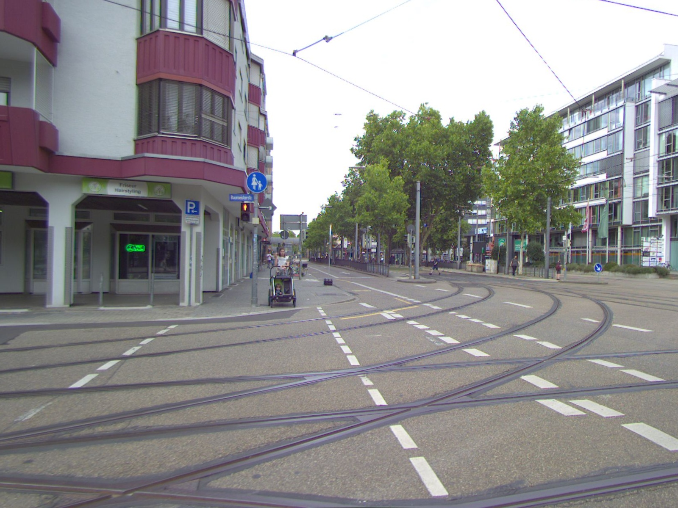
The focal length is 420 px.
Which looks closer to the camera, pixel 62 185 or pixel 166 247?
pixel 62 185

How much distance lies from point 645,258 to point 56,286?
50316 millimetres

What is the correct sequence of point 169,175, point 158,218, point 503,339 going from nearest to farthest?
point 503,339, point 169,175, point 158,218

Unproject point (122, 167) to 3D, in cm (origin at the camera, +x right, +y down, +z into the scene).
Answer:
(-569, -219, 1144)

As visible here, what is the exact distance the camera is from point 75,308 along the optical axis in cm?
1136

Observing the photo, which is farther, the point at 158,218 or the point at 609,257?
the point at 609,257

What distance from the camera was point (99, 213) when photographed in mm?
15465

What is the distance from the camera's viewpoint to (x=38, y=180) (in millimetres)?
11516

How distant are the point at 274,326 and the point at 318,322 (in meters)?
1.01

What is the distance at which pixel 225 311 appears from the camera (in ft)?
36.5

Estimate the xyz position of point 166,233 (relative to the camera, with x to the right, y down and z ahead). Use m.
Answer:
(-6.38, -0.72, 16.02)

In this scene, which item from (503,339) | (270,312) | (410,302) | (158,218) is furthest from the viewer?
(158,218)

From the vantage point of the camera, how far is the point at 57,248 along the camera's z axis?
1164cm

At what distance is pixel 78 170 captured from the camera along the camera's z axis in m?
11.3

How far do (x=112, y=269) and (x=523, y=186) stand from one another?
114 feet

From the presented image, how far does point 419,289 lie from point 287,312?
849 cm

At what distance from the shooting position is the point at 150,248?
15.8 meters

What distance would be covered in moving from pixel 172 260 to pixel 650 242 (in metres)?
47.2

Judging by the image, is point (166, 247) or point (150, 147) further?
point (166, 247)

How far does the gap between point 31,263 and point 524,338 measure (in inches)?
614

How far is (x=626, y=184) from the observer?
54.6 meters

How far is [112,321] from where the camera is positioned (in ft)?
31.2

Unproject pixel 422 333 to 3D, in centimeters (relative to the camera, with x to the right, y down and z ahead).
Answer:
(161, 147, 794)
